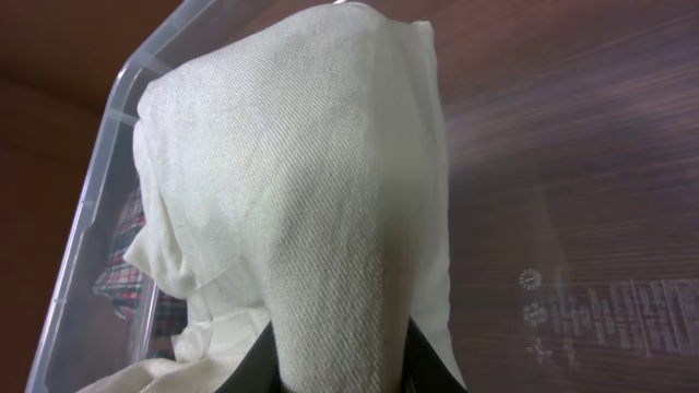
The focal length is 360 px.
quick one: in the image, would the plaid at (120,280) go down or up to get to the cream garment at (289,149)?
up
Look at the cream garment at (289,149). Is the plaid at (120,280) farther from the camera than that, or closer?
farther
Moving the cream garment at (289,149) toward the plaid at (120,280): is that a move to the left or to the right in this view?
left
